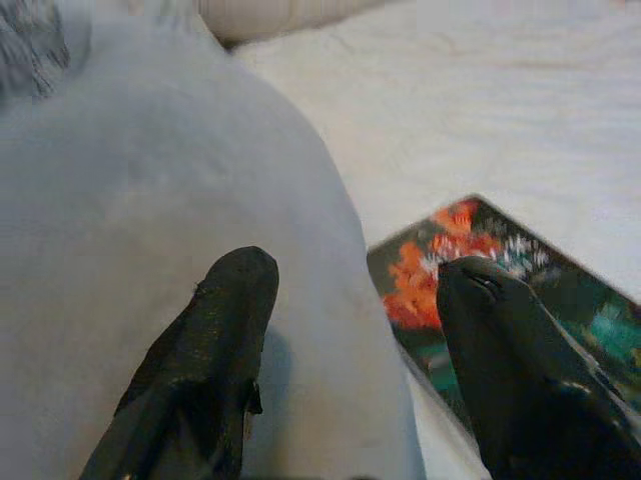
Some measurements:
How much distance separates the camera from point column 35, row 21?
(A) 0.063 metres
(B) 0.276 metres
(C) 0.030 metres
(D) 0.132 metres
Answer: (B) 0.276 metres
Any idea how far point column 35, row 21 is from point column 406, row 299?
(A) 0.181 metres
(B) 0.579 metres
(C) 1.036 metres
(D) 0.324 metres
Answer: (D) 0.324 metres
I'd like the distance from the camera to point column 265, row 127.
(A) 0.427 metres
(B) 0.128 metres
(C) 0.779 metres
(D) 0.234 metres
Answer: (D) 0.234 metres
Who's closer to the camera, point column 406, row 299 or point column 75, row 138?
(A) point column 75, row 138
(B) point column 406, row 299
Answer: (A) point column 75, row 138
